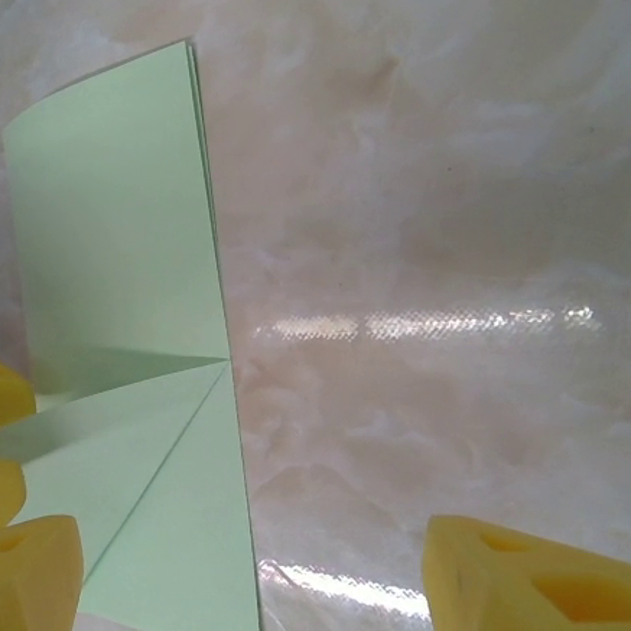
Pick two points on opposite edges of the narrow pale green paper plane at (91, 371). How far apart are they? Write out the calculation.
Real size ≈ 19.3 cm
Edge pixels: (59, 92), (121, 621)
Size in pixels = sqrt((121 - 59)^2 + (621 - 92)^2) = 533 px
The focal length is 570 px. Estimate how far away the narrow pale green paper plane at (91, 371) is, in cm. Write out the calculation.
Depth = focal length * real size / size in pixels = 570 * 19.3 / 533 = 20.6 cm
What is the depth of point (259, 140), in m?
0.160
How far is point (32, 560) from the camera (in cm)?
7.5
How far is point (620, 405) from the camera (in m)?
0.118
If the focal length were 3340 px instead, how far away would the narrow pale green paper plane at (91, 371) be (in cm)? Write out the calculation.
Depth = focal length * real size / size in pixels = 3340 * 19.3 / 533 = 120.9 cm
